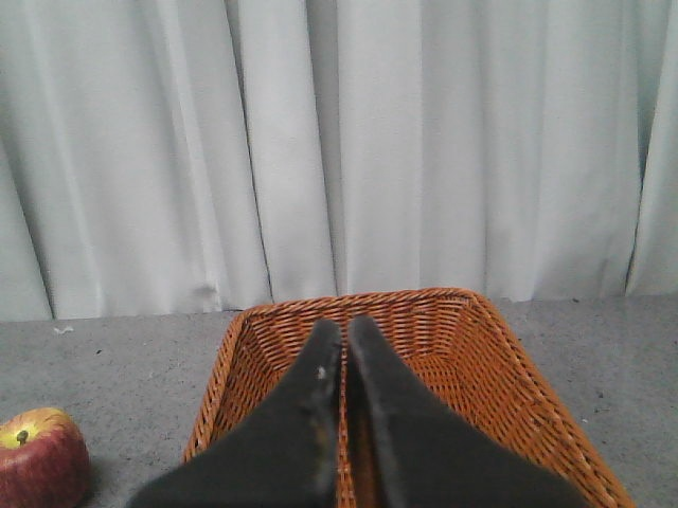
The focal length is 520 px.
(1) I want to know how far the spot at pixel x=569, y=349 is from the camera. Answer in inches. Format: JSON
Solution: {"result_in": 20.8}
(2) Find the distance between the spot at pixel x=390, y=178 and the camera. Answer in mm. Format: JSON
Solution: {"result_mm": 586}
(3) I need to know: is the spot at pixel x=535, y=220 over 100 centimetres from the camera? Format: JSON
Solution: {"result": false}
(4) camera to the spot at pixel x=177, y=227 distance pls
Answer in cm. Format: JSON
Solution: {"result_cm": 62.6}
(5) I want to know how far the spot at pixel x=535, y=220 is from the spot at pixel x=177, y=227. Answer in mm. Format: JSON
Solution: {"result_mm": 420}
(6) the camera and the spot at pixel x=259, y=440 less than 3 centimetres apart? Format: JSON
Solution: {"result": false}
